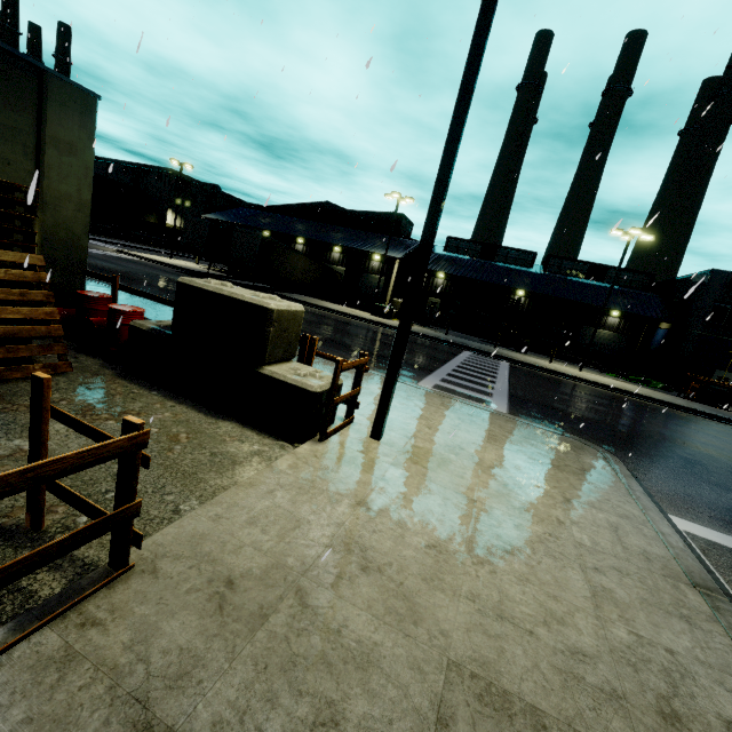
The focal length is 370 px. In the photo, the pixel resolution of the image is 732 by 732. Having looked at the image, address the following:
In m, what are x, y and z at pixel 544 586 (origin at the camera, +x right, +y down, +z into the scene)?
(1.77, 2.18, 3.63)

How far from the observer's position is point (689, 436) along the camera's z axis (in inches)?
557

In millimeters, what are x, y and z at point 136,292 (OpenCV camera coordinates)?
(-5091, -1638, 8125)

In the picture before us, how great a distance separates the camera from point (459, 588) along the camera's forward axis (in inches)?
131

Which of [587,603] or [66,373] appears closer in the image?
[587,603]

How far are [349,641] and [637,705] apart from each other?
7.01 ft

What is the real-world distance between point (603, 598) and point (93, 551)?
4.70 metres

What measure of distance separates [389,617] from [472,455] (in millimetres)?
3974

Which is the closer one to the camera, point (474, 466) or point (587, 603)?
point (587, 603)

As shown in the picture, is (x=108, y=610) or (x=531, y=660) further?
(x=531, y=660)

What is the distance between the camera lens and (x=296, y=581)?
2.98 metres

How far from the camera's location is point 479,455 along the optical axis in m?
6.51

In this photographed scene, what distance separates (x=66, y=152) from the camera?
7.62 meters

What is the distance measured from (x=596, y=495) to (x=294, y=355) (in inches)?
220

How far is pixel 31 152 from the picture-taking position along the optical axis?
727 centimetres

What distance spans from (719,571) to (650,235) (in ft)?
84.7

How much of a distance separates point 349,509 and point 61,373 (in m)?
5.46

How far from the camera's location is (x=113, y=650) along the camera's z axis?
2191mm

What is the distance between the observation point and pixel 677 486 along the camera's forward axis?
26.9 ft

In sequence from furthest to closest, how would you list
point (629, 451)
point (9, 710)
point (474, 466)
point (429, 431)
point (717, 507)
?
1. point (629, 451)
2. point (717, 507)
3. point (429, 431)
4. point (474, 466)
5. point (9, 710)

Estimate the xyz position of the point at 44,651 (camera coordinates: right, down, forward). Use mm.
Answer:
(-1850, 1640, 2104)

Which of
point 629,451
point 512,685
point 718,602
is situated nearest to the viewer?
point 512,685

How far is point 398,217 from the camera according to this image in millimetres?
39719
